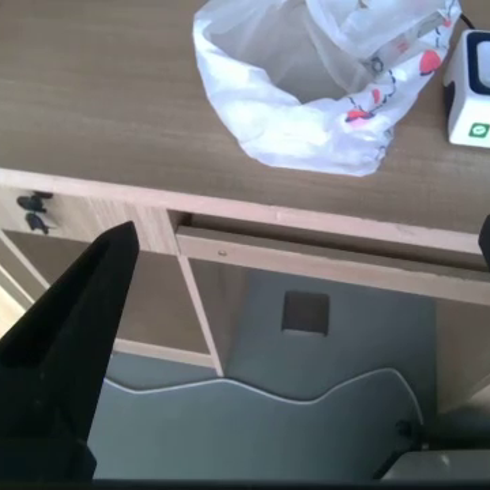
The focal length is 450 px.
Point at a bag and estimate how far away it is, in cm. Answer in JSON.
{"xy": [317, 67], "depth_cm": 53.6}
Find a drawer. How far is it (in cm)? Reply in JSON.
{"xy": [79, 217], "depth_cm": 53.7}
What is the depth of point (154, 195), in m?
0.446
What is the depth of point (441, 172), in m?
0.459
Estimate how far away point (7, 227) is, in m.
0.595
